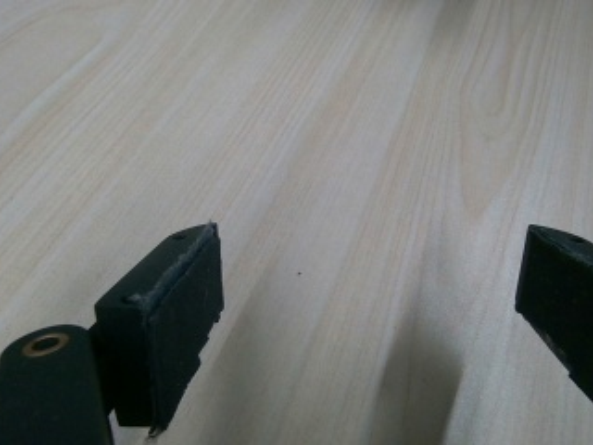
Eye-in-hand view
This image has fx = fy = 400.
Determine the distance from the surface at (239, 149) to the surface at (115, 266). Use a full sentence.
The 3D distance between the surface at (239, 149) and the surface at (115, 266) comes to 5.6 centimetres.
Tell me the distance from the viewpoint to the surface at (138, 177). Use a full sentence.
From the lens, the surface at (138, 177) is about 13.8 centimetres away.
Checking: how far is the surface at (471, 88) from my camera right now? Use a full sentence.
Along the camera's viewing axis, the surface at (471, 88) is 16.7 centimetres out.
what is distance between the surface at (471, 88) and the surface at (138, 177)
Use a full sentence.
The surface at (138, 177) lies at a distance from the surface at (471, 88) of about 13.7 centimetres.
